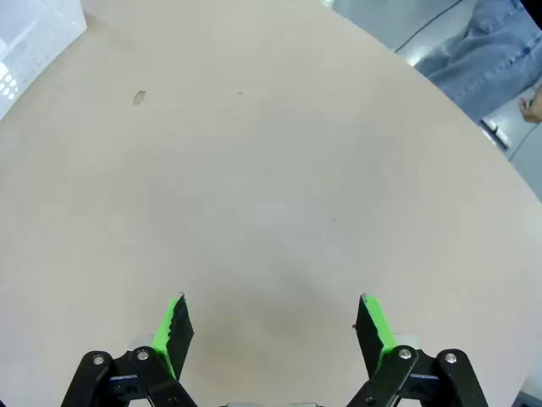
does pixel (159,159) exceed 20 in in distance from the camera no
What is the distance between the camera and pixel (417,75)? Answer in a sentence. Pixel (417,75) lies at roughly 12.5 in from the camera.
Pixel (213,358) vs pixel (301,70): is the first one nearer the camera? yes
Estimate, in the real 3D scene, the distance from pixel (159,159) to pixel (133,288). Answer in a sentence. In the real scene, pixel (159,159) and pixel (133,288) are separated by 4.4 in, point to point.
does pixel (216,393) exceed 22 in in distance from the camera no
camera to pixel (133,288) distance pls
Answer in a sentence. Pixel (133,288) is at a depth of 9.2 in.
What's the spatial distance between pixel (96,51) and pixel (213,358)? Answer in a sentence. The direct distance between pixel (96,51) and pixel (213,358) works out to 13.0 in.
